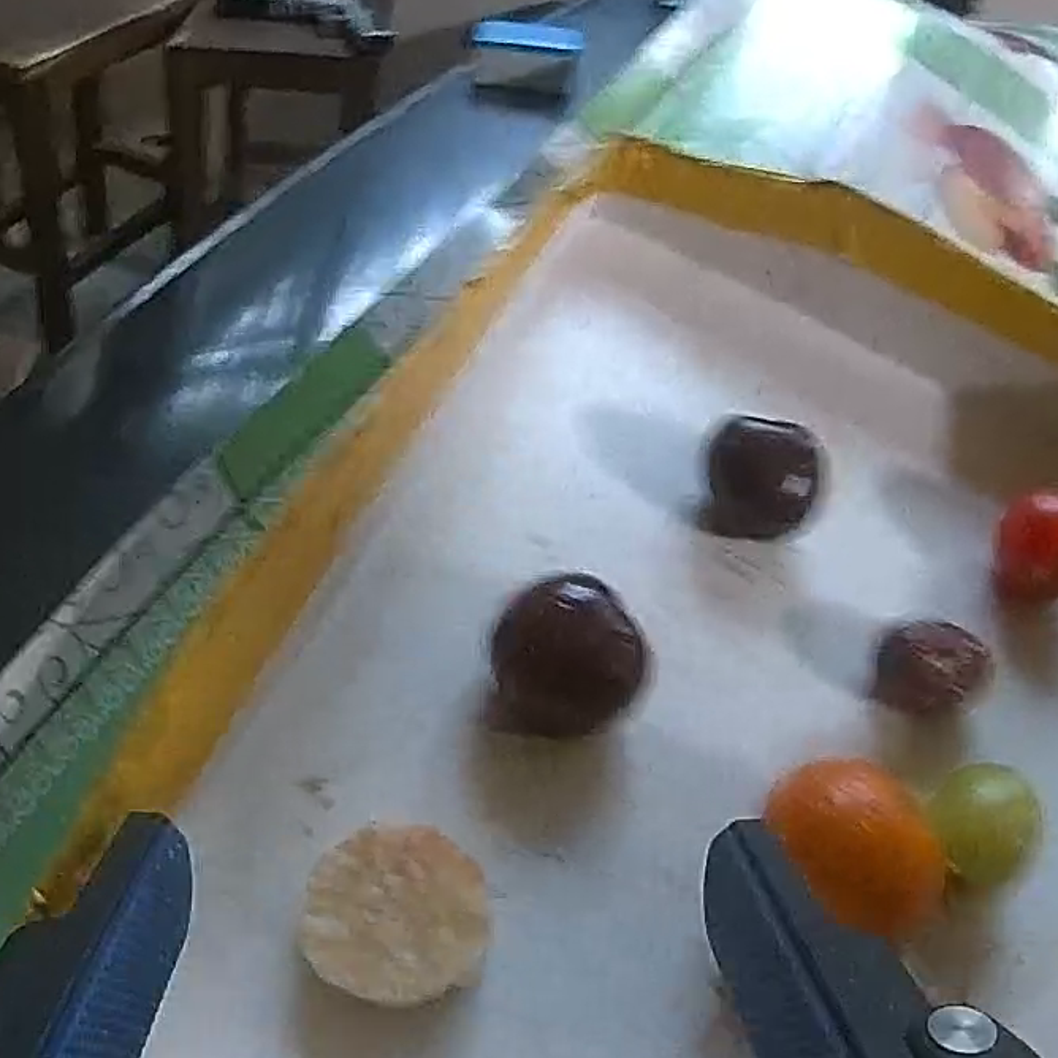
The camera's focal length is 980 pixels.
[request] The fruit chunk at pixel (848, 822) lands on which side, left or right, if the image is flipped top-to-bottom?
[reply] right
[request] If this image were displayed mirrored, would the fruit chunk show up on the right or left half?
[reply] left
